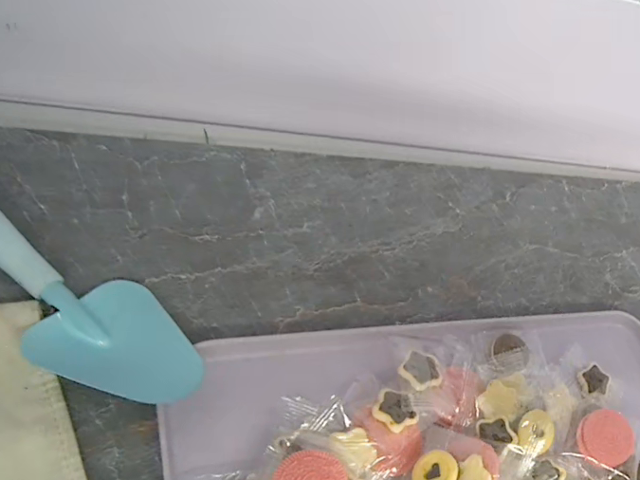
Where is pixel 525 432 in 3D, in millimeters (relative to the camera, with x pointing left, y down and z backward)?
(-140, 126, -430)

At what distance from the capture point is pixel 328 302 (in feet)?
1.60

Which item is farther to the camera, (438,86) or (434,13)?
(438,86)

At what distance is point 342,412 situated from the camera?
1.448 ft

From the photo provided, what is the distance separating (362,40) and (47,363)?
0.902 ft

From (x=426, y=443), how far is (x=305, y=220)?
0.18 metres

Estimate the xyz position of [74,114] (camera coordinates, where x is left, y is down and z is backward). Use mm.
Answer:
(147, -71, -527)

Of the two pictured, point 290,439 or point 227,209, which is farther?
point 227,209

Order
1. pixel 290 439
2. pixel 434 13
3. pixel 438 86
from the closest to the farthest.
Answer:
1. pixel 290 439
2. pixel 434 13
3. pixel 438 86

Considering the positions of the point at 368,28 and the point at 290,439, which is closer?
the point at 290,439

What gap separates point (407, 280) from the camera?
509mm

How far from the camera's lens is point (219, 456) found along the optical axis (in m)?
0.42

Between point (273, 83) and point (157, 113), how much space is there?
0.270ft

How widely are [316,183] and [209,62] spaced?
9.8cm

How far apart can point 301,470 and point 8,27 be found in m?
0.31

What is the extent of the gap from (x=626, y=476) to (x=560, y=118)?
305mm

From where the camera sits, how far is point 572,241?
0.56m

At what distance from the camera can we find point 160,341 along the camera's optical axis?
441mm

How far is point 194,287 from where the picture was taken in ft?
1.57

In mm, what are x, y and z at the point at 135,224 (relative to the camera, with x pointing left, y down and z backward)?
(109, -5, -494)

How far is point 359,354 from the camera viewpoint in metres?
0.46

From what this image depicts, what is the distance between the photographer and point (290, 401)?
441mm

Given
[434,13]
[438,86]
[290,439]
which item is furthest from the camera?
[438,86]
